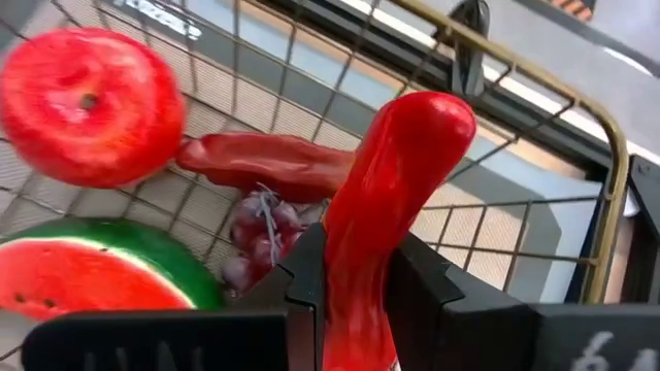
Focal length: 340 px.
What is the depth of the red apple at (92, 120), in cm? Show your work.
Real size ≈ 7.6 cm
Edge pixels: (92, 28), (92, 187)
Size in pixels = 187 - 28 = 159 px
Depth = focal length · real size / size in pixels = 340 · 7.6 / 159 = 16.3 cm
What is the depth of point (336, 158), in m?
0.21
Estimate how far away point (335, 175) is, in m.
0.21
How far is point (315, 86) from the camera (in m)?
0.24
